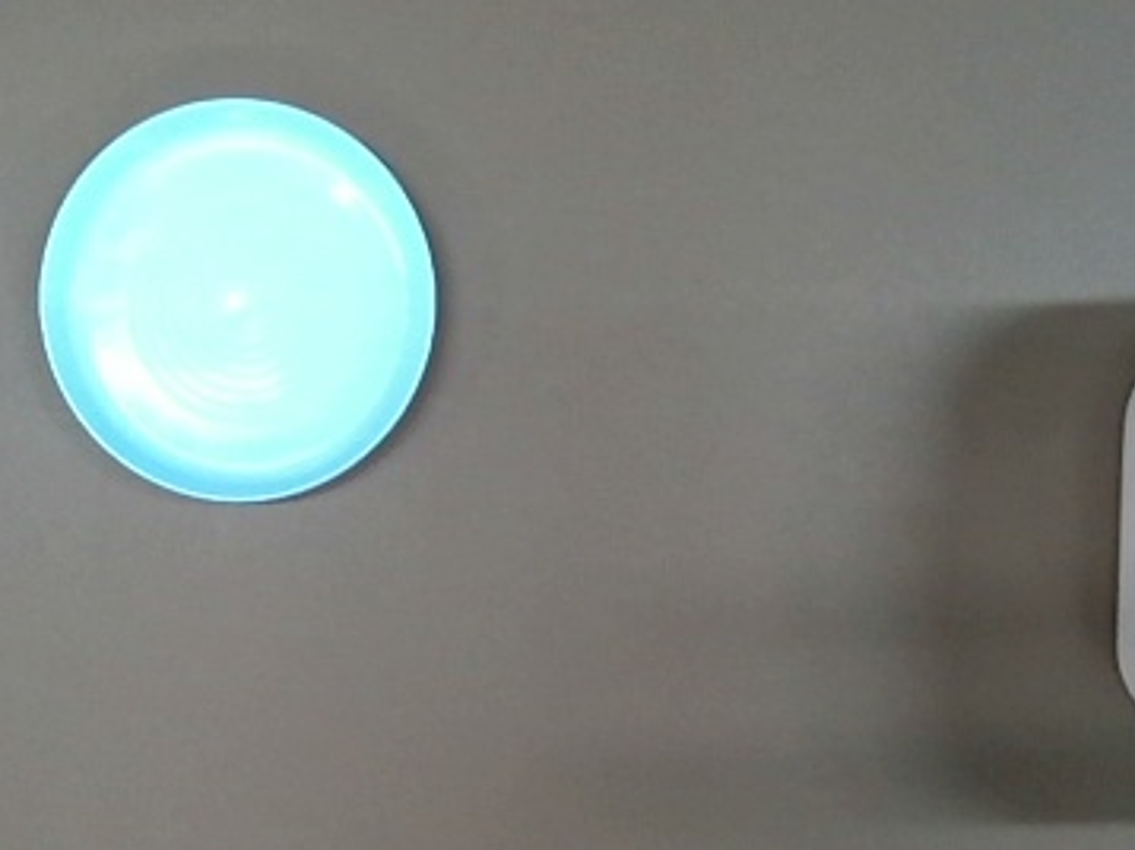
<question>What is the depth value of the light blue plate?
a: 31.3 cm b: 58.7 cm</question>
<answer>b</answer>
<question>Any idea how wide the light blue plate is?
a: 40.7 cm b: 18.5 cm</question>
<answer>b</answer>
